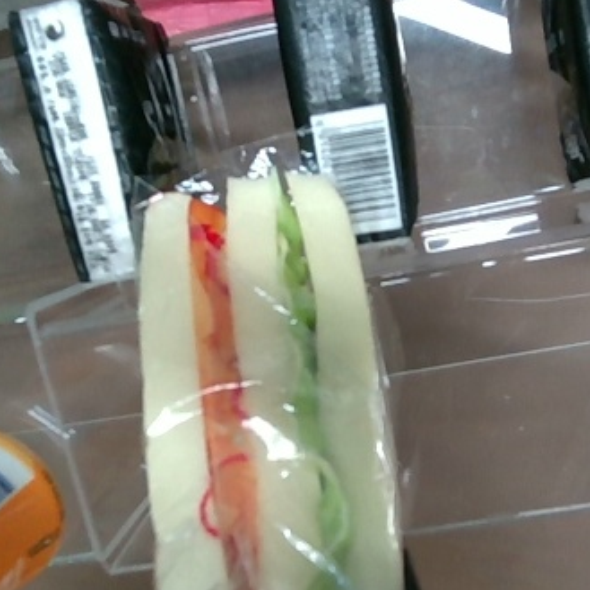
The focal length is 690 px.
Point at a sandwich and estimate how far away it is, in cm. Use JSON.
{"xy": [266, 418], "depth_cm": 12.8}
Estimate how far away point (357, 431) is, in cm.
12.8
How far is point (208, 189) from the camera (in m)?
0.166
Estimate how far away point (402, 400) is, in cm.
34.0
